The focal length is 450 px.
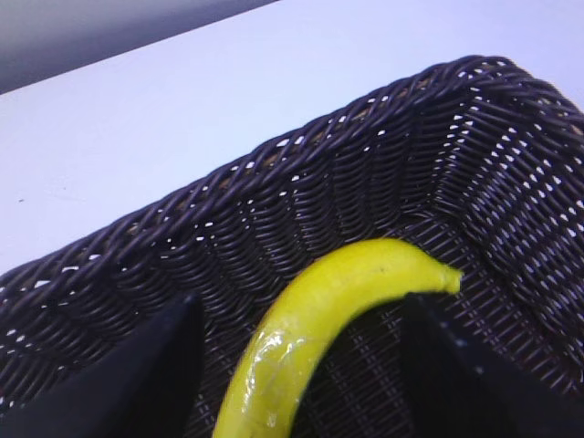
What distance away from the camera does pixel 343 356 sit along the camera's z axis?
24.5cm

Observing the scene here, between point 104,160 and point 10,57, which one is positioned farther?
point 10,57

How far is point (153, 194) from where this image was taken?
11.78 inches

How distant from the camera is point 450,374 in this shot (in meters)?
0.09

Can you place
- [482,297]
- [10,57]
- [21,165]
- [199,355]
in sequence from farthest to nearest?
[10,57] > [21,165] > [482,297] > [199,355]

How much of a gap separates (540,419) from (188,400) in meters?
0.07

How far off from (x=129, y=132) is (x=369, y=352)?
220 millimetres

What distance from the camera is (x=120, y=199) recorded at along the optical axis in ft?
0.98

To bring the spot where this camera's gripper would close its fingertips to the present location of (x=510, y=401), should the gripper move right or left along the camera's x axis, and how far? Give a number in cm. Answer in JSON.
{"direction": "right", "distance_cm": 3.2}

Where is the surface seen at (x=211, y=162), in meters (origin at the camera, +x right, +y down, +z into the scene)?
(-0.058, -0.030, 0.308)

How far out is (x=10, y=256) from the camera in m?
0.28

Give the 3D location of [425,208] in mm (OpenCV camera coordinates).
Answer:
(81, 1, 279)

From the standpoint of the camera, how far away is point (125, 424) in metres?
0.07

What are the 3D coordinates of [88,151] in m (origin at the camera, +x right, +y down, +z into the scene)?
(-0.144, -0.038, 0.315)

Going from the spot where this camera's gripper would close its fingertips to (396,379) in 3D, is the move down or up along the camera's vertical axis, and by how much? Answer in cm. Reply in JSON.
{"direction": "down", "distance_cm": 5.9}

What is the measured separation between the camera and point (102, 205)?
0.30 m

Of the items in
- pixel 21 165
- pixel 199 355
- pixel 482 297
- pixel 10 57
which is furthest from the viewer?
pixel 10 57

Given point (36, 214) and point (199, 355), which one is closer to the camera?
point (199, 355)

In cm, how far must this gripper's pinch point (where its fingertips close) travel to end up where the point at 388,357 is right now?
14.2

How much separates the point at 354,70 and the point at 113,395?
0.31 m

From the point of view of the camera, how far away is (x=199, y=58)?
34.6cm

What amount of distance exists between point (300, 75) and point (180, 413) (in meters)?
0.28

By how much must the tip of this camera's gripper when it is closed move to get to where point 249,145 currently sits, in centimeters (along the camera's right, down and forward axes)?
(-3.4, -7.5, 19.3)

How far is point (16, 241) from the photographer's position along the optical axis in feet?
0.94

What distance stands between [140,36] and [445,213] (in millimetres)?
307

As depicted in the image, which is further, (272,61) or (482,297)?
(272,61)

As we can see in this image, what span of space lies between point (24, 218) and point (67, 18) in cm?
18.5
